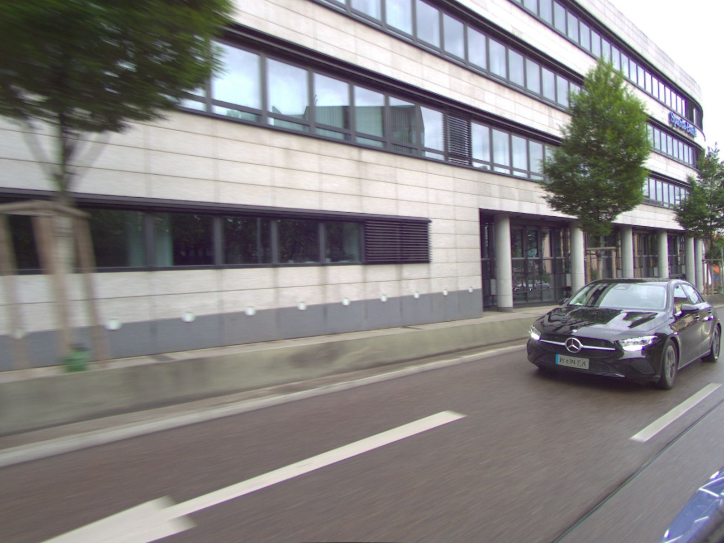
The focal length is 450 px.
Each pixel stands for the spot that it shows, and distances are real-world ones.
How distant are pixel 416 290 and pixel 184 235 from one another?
11.3 metres

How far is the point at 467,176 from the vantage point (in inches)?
658

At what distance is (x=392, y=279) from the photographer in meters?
14.0

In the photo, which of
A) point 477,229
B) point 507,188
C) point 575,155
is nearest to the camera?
point 575,155

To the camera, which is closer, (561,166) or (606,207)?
(606,207)

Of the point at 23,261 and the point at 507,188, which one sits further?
the point at 507,188

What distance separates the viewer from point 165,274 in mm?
9529

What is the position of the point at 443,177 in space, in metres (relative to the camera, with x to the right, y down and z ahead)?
(2.87, -3.19, 15.80)

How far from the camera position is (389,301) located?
1389 cm

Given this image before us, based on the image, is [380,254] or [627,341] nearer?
[627,341]

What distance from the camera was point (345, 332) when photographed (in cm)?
1249

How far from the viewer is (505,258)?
1953 cm

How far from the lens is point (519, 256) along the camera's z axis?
2173cm

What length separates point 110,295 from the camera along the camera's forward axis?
347 inches

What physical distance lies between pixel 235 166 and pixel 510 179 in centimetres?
1229

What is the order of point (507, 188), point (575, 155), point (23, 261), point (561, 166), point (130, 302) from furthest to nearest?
point (507, 188)
point (561, 166)
point (575, 155)
point (130, 302)
point (23, 261)

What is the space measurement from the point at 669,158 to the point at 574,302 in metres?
32.7

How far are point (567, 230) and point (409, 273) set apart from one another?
578 inches

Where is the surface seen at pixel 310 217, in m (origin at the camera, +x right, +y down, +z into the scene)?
(-1.37, -1.38, 11.95)

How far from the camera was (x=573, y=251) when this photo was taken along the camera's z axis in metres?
24.7

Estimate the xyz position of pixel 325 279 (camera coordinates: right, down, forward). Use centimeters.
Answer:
(-102, 23, 1232)

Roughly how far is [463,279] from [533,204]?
601cm

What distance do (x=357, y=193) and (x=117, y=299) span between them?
22.9 feet
